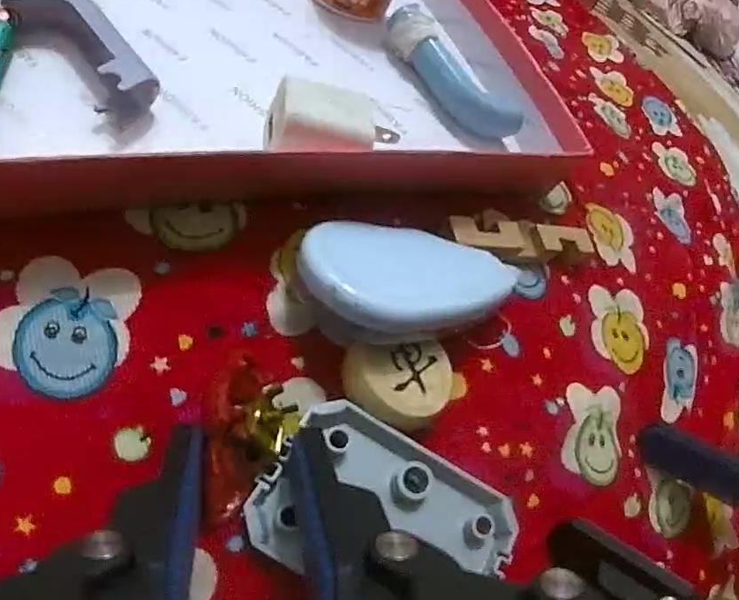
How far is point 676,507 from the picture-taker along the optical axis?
0.190 metres

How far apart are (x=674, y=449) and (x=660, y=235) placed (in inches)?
5.08

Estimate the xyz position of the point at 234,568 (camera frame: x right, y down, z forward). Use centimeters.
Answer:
(-2.9, 6.3, 11.2)

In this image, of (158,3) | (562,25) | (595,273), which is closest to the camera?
(158,3)

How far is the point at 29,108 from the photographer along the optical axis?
0.450 feet

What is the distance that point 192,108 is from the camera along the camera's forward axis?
16.4cm

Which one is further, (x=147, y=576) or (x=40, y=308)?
(x=40, y=308)

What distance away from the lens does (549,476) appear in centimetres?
16.6

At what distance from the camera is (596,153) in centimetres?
27.4

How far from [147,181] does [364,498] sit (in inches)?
3.57

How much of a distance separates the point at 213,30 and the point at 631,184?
23.0 centimetres

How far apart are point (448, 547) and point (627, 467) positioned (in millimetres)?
97

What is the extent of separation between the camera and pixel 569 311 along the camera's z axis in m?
0.206

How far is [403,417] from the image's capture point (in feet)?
0.454

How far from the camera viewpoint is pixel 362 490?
0.098 meters

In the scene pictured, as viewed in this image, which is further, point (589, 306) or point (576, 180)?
point (576, 180)

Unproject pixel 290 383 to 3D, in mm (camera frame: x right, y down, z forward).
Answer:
(-20, 22, 138)

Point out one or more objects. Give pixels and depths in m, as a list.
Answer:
- wooden chess disc (401,376): 0.143 m
- blue oval case (396,279): 0.141 m
- red tray (176,195): 0.138 m
- small red toy (242,416): 0.118 m
- grey studded plate (405,486): 0.133 m
